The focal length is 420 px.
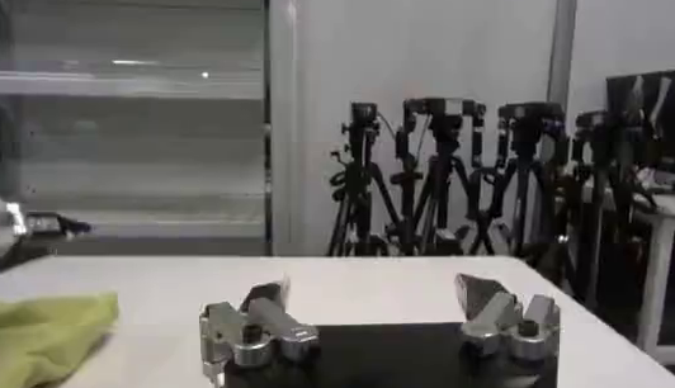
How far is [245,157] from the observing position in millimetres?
1498

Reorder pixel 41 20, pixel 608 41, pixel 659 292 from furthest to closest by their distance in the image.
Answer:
pixel 608 41 → pixel 41 20 → pixel 659 292

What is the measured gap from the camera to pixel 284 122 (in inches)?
58.28

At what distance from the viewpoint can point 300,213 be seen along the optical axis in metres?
1.713

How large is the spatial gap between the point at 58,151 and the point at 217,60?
618 mm

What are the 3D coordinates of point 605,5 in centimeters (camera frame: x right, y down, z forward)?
(110.7, -77.7, 165.5)

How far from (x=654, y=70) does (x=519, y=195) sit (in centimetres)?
102.3

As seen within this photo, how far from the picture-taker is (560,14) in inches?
65.63

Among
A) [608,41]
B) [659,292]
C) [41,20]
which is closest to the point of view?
[659,292]

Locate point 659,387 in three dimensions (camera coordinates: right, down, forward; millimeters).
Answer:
(279, 168, 340)

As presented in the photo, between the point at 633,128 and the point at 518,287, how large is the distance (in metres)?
0.904

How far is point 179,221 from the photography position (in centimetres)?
115.2

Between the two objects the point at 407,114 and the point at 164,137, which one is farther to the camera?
the point at 164,137

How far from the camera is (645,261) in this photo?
48.71 inches

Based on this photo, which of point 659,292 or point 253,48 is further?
point 253,48

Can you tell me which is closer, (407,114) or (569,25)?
(407,114)

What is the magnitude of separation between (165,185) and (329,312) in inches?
46.49

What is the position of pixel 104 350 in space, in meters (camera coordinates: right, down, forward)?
(-0.225, 0.152, 0.418)

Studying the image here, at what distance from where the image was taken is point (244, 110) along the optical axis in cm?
147.3

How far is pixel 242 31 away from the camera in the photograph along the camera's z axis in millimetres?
1480

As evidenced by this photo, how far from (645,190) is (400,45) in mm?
1005

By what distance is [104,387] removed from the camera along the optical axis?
359mm

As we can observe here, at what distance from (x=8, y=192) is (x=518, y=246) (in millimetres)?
1691
